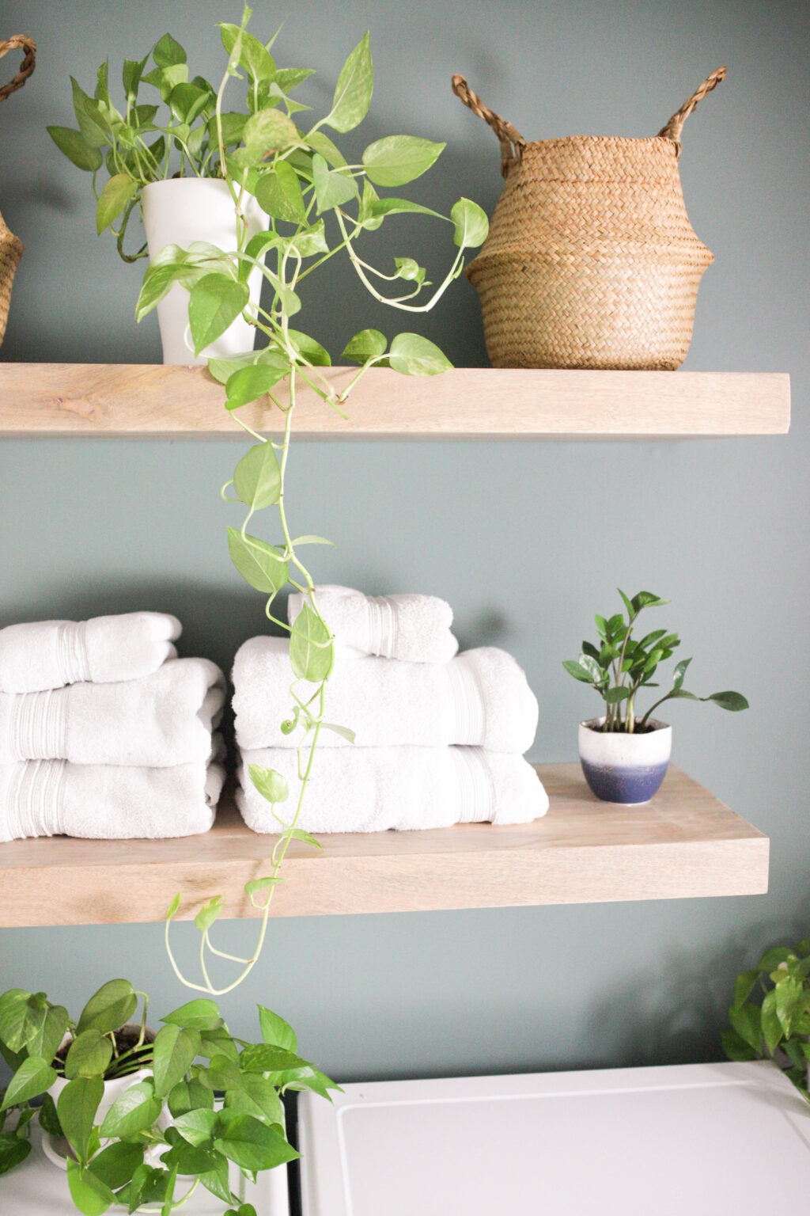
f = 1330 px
depth of the white hand towel located at 395,789:
1.42 m
camera-to-spot at pixel 341,518 distance:
1.64 m
range the white plant pot located at 187,226 to the woven seagrass basket located at 589,249:
0.41 m
the pothos plant located at 290,358–the stack of white towels located at 394,723 distance:
0.41 m
distance from the white hand towel located at 395,789 to the blue and white ceramic pot located at 624,761:
0.27 m
farther-by the spot at pixel 39,970 vs the pothos plant located at 290,358:
0.41 m
